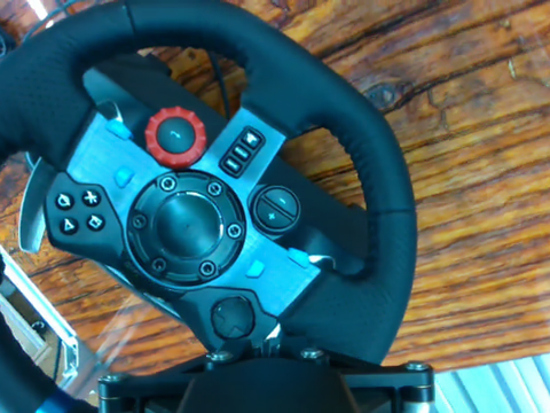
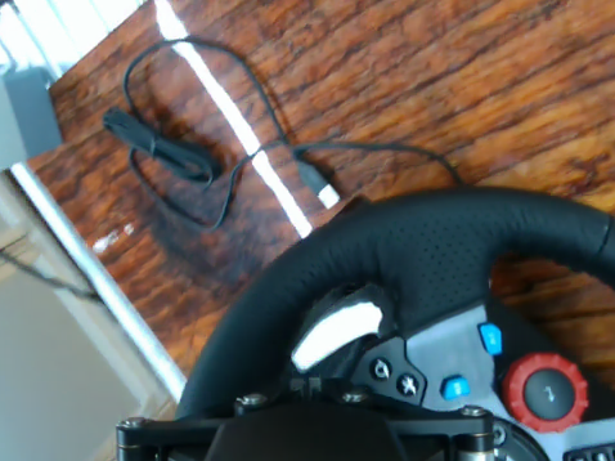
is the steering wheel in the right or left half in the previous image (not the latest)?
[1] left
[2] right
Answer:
1
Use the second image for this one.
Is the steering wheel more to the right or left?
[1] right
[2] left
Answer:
1
